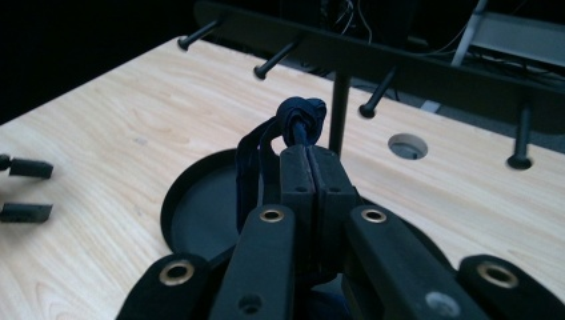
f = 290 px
Compare the black oval tray @ (200, 200) with the spot at pixel (200, 59): which one is closer to the camera? Use a full sentence.
In the comparison between the black oval tray @ (200, 200) and the spot at pixel (200, 59), the closer to the camera is the black oval tray @ (200, 200).
Farther one, the black peg rack @ (372, 56) or the dark blue knotted strap @ (301, 119)? Use a full sentence.
Checking the black peg rack @ (372, 56) against the dark blue knotted strap @ (301, 119), the farther from the camera turns out to be the black peg rack.
What distance is the spot at pixel (124, 127) from the camera at? Use a full sentence.
Looking through the camera, the spot at pixel (124, 127) is about 44 cm away.
